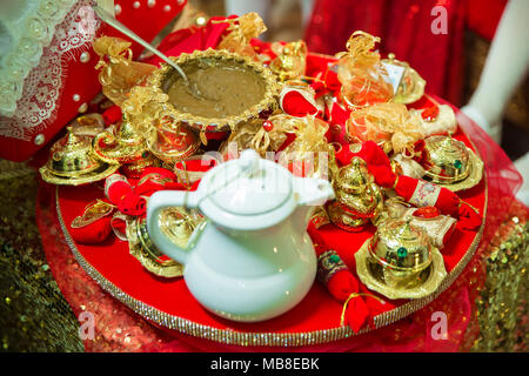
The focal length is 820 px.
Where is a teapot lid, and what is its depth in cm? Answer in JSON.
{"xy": [247, 192], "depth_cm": 82.5}
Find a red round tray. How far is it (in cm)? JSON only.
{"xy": [268, 333], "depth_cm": 89.3}
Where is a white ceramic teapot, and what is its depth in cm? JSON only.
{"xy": [246, 236], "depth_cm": 83.2}
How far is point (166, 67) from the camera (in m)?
1.06
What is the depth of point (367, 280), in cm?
92.4
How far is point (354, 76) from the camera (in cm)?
111.5
